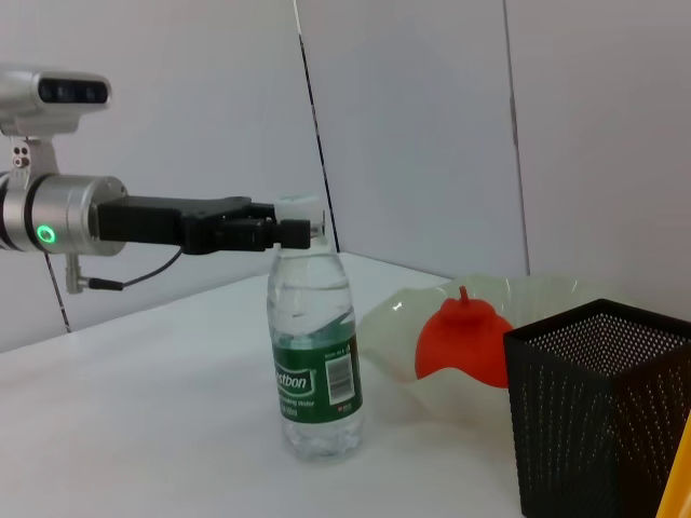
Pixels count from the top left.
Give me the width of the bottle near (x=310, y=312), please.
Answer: Just about 5.7 cm.
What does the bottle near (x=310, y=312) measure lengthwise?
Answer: Roughly 18.2 cm.
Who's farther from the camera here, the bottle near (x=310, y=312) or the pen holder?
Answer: It's the bottle.
